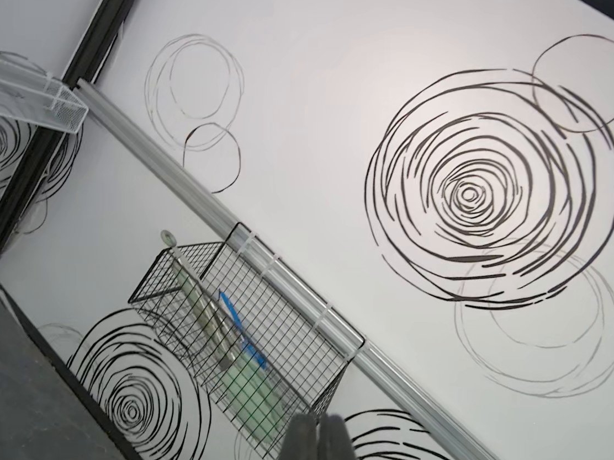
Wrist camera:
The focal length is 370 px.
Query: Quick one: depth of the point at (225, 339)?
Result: It's 45.1 centimeters away.
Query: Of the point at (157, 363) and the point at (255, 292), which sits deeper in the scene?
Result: The point at (157, 363).
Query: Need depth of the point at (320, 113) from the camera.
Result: Roughly 58.5 centimeters.
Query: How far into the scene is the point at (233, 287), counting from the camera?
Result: It's roughly 60.1 centimeters from the lens.
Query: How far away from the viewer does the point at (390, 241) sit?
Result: I'd estimate 55.5 centimeters.
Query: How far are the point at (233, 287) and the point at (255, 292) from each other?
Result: It comes to 3.8 centimeters.
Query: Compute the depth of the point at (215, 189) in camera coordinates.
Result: 65.3 centimeters or so.
